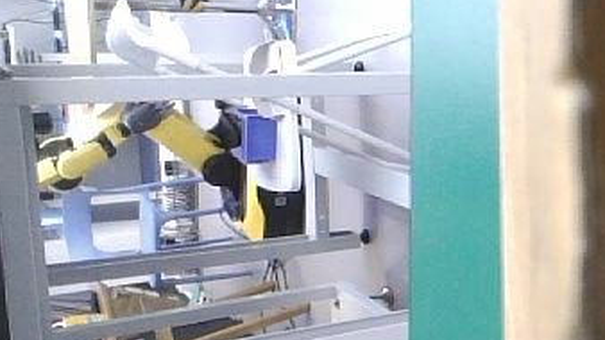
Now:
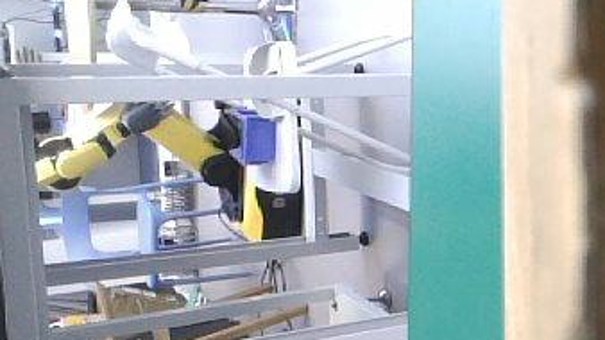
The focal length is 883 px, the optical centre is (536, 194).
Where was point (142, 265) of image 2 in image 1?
[143, 265]
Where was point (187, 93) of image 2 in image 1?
[187, 93]
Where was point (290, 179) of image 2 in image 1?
[291, 178]
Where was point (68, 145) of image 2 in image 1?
[69, 146]
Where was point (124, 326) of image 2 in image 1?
[126, 326]
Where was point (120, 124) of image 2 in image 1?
[121, 124]
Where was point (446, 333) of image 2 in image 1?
[447, 331]
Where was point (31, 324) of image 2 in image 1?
[33, 324]
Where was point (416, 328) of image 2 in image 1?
[417, 325]
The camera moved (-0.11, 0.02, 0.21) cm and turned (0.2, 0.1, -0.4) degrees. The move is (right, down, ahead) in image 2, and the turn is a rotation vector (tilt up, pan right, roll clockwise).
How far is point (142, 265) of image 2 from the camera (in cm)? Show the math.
Match in image 1: (143, 265)
Lens distortion: small
With the camera's turn undone = (143, 265) rotated by (-0.2, -0.1, 0.4) degrees = (141, 265)
Parallax in x = 141 - 142 = -1 px, too small to triangulate
Depth by eye ≈ 267.6 cm
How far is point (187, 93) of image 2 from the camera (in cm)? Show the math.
Match in image 1: (187, 93)
Lens distortion: small
With the camera's turn undone = (187, 93) rotated by (-0.2, -0.1, 0.4) degrees = (186, 94)
Parallax in x = 186 - 187 = -1 px, too small to triangulate
Depth by eye ≈ 177.3 cm
